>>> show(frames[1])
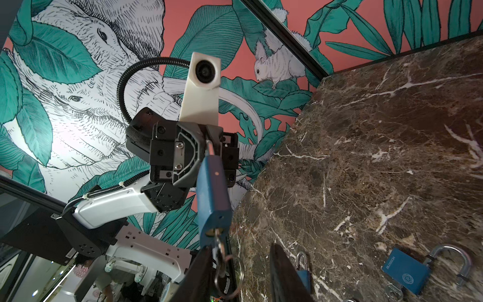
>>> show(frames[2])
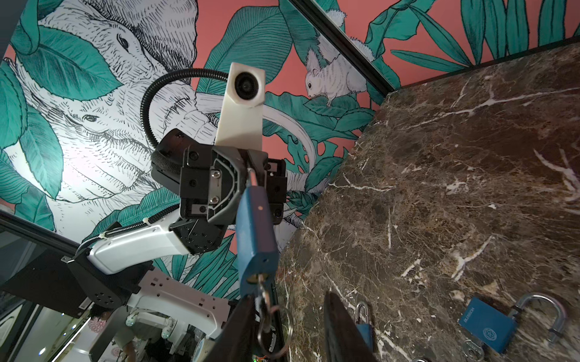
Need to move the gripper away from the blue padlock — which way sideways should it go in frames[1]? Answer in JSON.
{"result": "left"}
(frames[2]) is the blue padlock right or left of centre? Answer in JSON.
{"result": "right"}
